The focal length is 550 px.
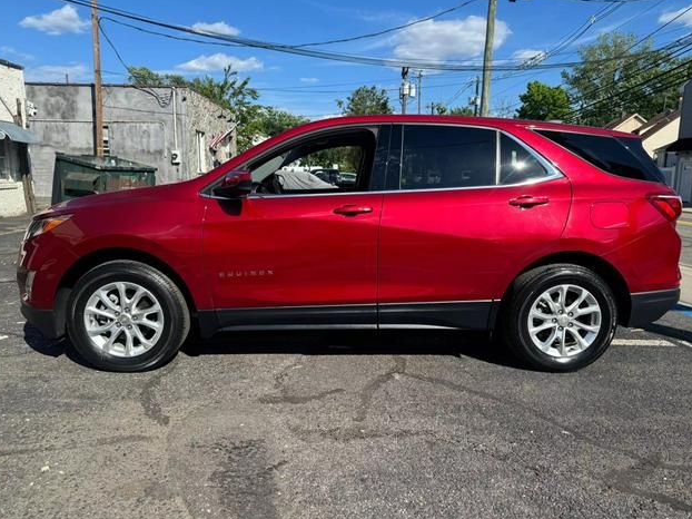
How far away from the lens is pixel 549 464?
2882 mm

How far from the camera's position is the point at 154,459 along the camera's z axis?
291 cm

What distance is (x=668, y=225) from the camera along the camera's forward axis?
4.03m

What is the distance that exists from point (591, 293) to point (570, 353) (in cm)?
47

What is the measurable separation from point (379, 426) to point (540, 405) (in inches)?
43.0

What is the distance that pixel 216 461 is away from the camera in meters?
2.89

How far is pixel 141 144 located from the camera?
20.8 m

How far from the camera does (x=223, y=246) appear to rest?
384cm

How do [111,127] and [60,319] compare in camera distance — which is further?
[111,127]

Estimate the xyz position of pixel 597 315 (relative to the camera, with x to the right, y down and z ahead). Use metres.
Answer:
(1.84, 0.41, 4.03)

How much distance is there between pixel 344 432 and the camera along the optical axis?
10.5 feet

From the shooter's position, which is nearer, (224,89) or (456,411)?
(456,411)

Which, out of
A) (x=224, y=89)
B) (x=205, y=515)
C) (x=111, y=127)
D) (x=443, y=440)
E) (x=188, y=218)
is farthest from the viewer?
(x=224, y=89)

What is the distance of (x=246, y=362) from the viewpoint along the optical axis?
429 cm

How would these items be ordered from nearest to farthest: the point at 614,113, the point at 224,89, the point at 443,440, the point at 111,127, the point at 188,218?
the point at 443,440 < the point at 188,218 < the point at 111,127 < the point at 224,89 < the point at 614,113

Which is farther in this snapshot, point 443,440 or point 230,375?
point 230,375

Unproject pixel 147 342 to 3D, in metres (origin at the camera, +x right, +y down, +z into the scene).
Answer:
(-1.44, 0.60, 3.99)

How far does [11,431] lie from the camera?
3.17 meters

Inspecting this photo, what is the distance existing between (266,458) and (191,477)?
390 millimetres

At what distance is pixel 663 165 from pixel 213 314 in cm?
4247

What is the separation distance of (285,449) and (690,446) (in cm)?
226

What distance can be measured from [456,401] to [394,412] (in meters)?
0.46

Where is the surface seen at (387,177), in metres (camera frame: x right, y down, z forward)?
(0.30, -0.59, 3.96)
